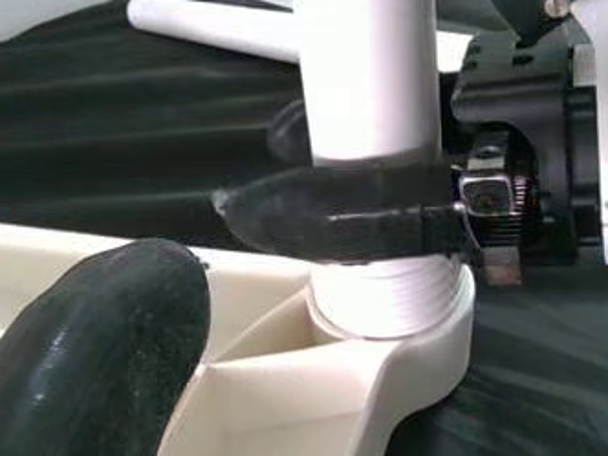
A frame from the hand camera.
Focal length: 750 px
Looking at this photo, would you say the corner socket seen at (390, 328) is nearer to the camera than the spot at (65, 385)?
no
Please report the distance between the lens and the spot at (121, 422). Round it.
The camera is 7 cm from the spot at (121, 422).
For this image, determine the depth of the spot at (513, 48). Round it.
The camera is 19 cm from the spot at (513, 48).
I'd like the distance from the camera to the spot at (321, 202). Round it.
Somewhere near 20 cm.
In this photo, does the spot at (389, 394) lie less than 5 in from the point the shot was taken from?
no
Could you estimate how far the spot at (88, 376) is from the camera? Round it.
Estimated at 7 cm.
